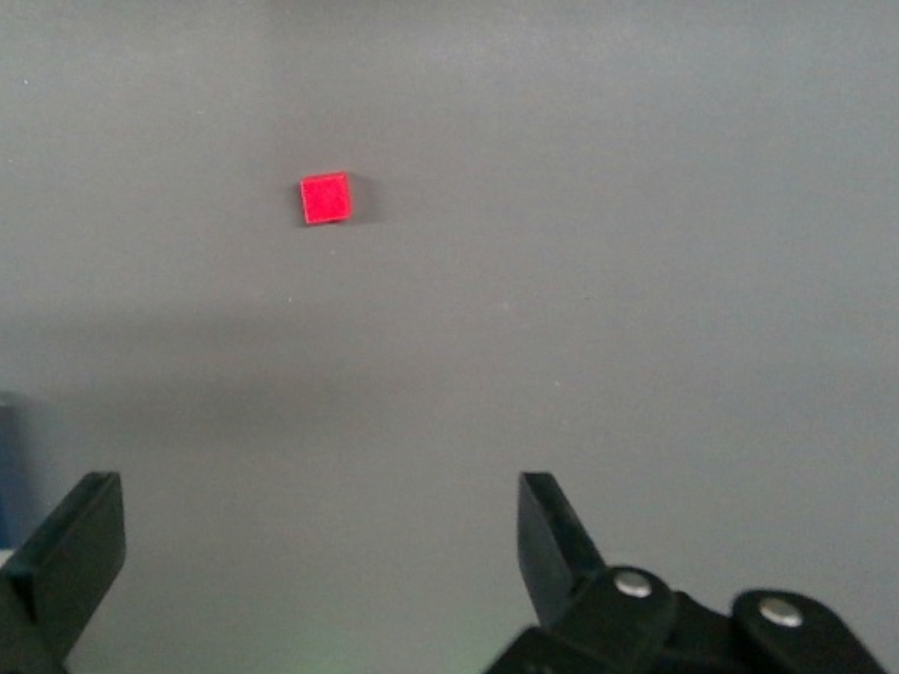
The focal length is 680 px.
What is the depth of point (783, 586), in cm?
62.3
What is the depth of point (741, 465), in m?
0.604
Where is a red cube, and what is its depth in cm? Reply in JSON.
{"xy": [324, 192], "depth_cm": 57.5}
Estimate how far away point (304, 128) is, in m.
0.572
